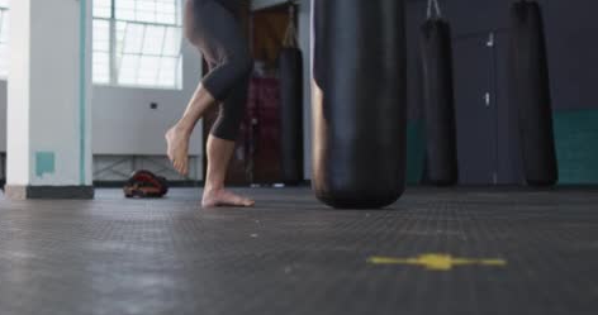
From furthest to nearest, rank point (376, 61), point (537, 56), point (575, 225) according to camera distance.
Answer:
point (537, 56)
point (376, 61)
point (575, 225)

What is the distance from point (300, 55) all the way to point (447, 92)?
2576 mm

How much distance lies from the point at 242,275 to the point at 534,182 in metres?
6.45

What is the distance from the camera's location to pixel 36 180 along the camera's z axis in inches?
177

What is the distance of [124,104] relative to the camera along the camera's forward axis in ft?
37.5

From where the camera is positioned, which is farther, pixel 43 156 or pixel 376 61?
pixel 43 156

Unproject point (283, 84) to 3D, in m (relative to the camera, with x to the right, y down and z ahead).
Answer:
(-0.21, -0.95, 9.73)

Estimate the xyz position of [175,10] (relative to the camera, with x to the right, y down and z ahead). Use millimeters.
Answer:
(-2013, -2395, 12160)

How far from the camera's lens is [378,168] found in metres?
2.50

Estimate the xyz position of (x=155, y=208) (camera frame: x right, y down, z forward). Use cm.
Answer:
(-56, 20, 293)

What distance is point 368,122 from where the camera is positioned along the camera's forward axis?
8.11 ft

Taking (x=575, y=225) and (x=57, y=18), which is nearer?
(x=575, y=225)

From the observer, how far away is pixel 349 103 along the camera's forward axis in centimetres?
248

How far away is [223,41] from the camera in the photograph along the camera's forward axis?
9.58ft

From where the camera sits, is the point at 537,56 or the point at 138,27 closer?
the point at 537,56

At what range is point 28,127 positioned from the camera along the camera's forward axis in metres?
4.44

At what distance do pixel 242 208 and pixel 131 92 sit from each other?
8.98m

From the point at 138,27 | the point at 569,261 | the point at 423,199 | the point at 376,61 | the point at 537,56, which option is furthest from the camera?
the point at 138,27

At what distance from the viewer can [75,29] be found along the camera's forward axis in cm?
460

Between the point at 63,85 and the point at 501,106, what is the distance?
740 cm

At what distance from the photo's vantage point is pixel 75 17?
4618 millimetres

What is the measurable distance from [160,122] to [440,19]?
208 inches

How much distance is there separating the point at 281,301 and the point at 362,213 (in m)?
1.66
